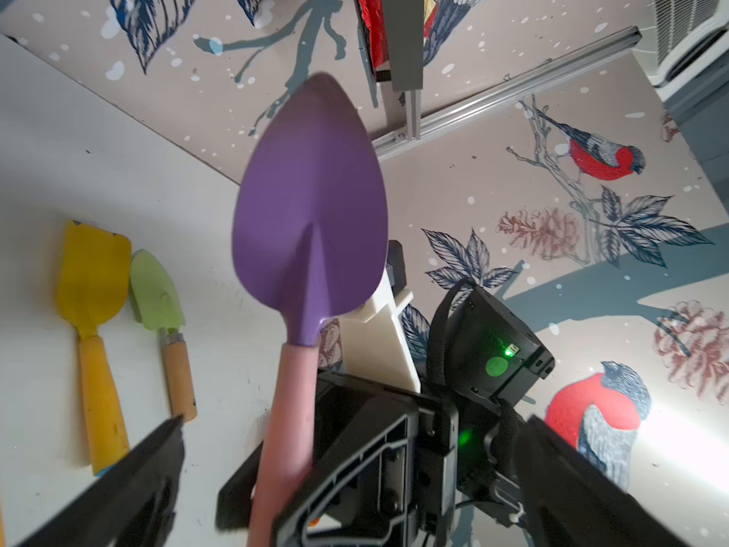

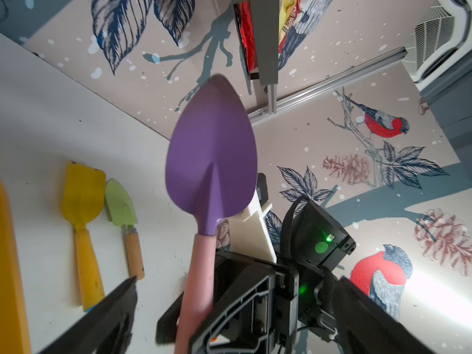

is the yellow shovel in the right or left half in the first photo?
left
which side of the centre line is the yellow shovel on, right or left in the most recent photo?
left
